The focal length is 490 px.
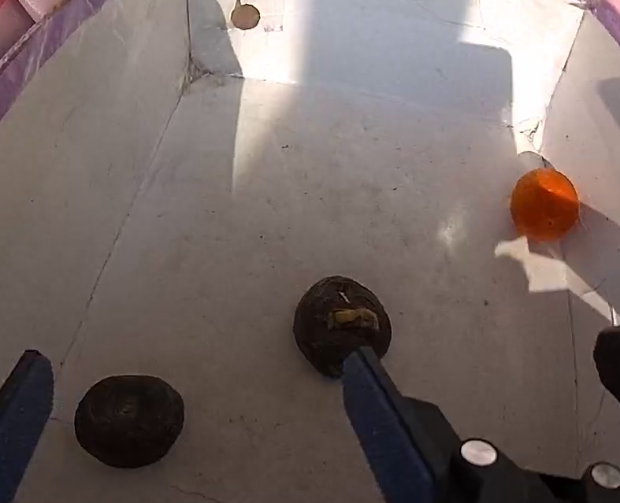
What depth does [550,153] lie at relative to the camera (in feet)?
0.942

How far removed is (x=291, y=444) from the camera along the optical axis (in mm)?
186

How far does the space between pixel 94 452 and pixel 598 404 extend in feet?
0.749

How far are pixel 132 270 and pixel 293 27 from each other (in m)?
0.177

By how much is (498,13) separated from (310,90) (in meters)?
0.133

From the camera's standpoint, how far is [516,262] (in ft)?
0.816

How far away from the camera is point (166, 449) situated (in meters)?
0.166

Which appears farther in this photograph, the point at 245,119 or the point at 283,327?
the point at 245,119

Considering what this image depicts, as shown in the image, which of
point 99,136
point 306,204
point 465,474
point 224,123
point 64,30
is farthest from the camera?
point 224,123

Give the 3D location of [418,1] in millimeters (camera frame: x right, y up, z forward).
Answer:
(71, 144, 257)

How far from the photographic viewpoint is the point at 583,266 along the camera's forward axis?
236mm

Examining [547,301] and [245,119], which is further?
[245,119]

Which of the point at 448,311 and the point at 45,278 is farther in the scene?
the point at 448,311

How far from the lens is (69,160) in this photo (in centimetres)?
17.5

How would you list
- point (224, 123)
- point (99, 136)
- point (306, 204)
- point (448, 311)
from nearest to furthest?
point (99, 136), point (448, 311), point (306, 204), point (224, 123)

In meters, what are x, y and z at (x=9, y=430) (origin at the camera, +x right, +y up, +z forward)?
(-0.054, -0.035, 0.074)

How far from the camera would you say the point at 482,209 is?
0.266 meters

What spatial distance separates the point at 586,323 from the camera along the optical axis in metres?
0.222

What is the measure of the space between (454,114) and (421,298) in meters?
0.144

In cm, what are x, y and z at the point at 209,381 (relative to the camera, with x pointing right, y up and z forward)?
(-4.1, -5.5, 19.6)

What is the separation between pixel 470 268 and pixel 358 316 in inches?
3.22

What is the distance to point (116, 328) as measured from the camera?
0.667 feet

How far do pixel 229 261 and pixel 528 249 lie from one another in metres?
0.164
